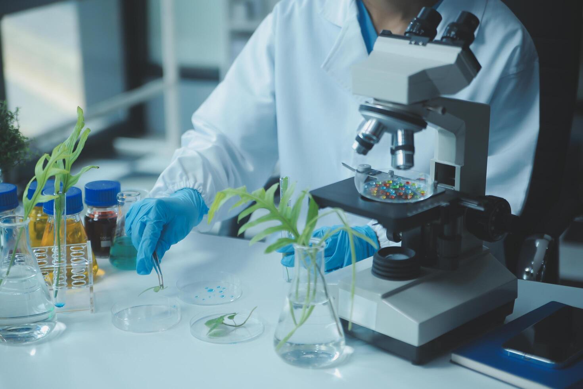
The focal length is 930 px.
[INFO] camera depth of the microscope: 1.04m
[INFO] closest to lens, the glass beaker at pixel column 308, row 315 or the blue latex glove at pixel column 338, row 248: The glass beaker
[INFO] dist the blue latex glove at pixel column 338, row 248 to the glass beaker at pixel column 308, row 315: 0.24m
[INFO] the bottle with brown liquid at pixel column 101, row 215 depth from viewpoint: 1.27m
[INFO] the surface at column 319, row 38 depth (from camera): 1.56m
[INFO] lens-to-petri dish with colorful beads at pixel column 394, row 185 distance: 1.10m
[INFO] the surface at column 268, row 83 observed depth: 1.59m
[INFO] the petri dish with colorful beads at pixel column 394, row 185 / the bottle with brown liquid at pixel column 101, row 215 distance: 0.42m
